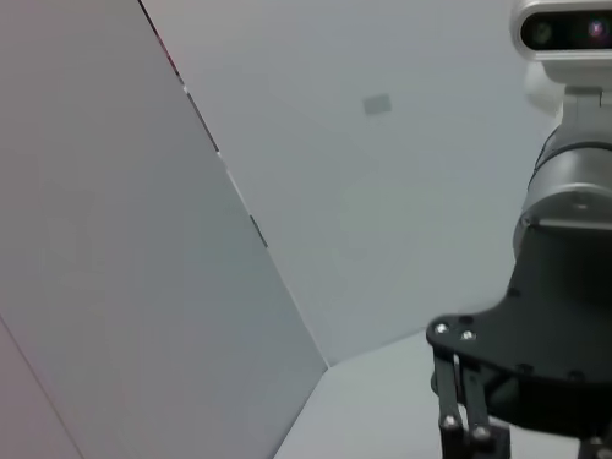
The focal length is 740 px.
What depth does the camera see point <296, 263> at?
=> around 92.7 centimeters
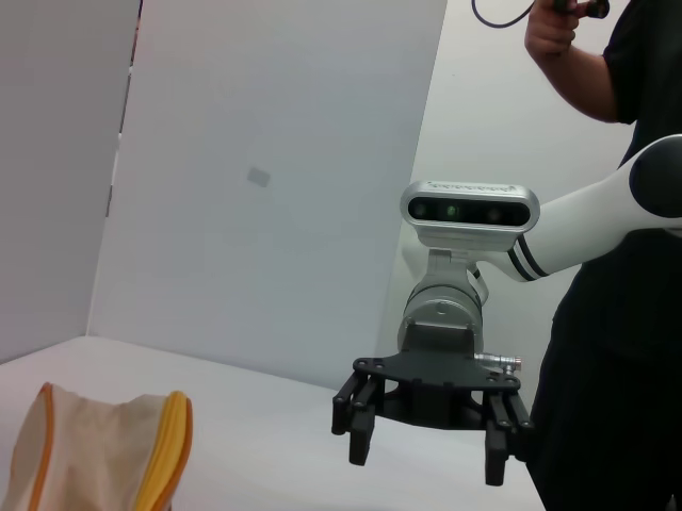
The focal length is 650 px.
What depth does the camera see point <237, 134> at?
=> around 88.8 centimeters
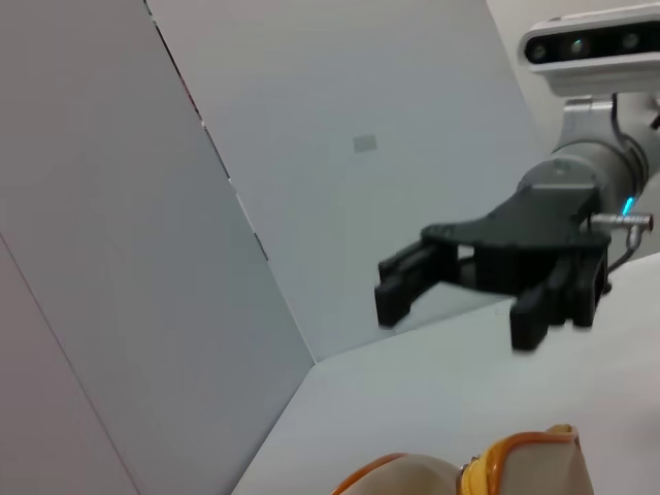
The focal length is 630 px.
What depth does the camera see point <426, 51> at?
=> around 78.7 centimeters
